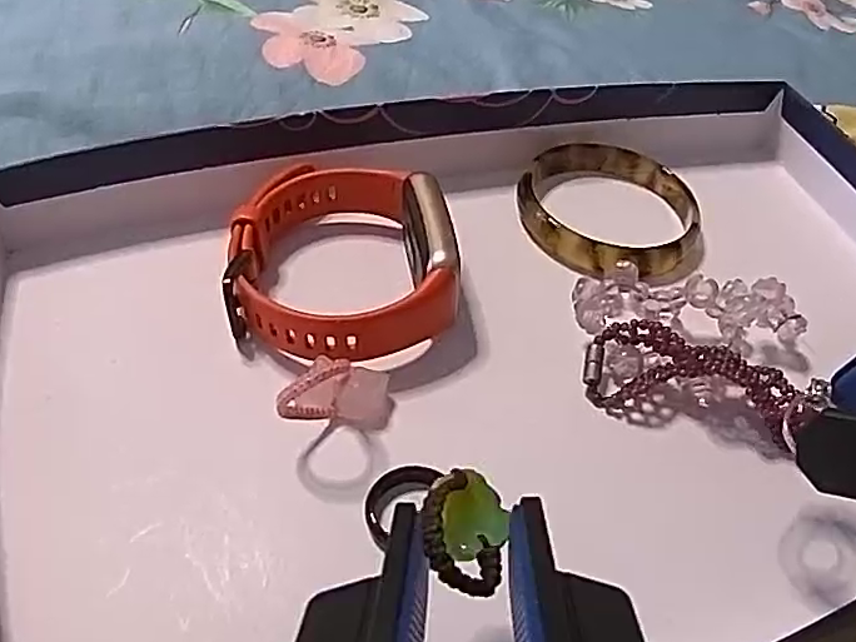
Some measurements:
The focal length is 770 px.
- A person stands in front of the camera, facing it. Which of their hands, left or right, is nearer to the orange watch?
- Right.
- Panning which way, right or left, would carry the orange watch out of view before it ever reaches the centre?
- Right.
